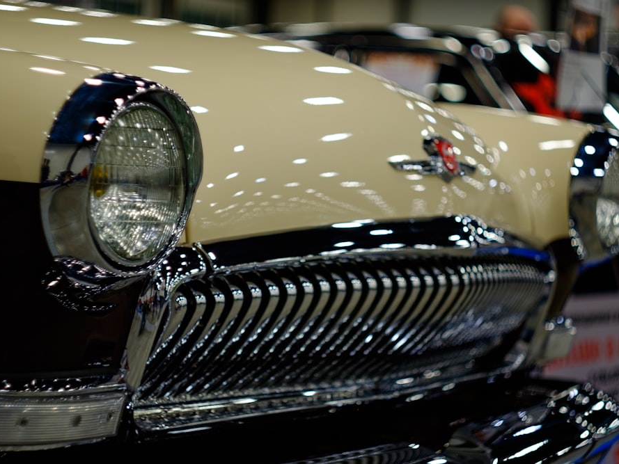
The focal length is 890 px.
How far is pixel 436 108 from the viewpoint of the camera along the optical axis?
1791 mm

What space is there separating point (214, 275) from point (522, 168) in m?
0.99

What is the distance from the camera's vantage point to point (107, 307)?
1.06m

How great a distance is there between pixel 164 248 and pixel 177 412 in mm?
291

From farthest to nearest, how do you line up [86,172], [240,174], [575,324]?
[575,324]
[240,174]
[86,172]

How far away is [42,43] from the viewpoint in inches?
54.2

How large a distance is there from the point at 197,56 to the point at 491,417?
2.69 ft

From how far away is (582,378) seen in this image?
9.97ft

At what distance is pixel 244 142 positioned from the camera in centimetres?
132

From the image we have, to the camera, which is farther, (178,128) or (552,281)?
(552,281)

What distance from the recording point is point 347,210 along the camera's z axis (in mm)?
1394

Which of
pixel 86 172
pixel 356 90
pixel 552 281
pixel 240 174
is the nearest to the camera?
pixel 86 172

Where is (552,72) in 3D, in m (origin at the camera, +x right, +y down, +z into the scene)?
(0.94, -0.62, 3.42)

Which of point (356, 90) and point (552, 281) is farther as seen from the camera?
point (552, 281)

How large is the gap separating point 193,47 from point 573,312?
187 centimetres

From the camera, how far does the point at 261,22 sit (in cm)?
1187

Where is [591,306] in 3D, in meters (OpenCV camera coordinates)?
(0.95, 0.25, 2.99)

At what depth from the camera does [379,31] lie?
328 centimetres

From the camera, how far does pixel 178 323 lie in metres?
1.17

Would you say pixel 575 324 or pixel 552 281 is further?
pixel 575 324

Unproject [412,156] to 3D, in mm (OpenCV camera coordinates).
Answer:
(180, -133, 1550)

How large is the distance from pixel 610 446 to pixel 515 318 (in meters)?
0.32

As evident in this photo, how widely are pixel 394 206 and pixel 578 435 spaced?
1.86 feet
